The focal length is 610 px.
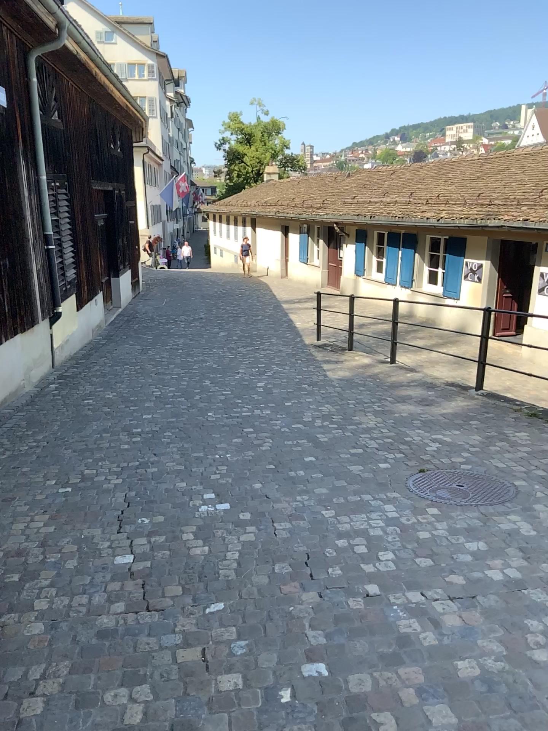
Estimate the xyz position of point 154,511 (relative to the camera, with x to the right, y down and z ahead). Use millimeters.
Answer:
(-773, 944, 3895)

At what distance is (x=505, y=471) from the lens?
439cm

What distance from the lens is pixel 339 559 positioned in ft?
10.5

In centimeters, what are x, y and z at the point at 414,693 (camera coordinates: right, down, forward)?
(50, 119, 219)

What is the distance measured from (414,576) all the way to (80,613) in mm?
1588

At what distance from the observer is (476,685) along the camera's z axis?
2.23 metres

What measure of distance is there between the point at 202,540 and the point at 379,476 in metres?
1.49

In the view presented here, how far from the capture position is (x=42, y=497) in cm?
419

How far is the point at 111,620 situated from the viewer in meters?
2.72

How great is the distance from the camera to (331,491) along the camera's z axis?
13.6ft

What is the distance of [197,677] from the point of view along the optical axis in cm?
233

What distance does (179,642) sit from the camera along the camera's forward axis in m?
2.55

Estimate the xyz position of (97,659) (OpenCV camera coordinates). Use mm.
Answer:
(-715, 1189, 2447)

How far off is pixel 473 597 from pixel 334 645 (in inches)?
29.4

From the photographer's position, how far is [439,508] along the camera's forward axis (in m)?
3.81
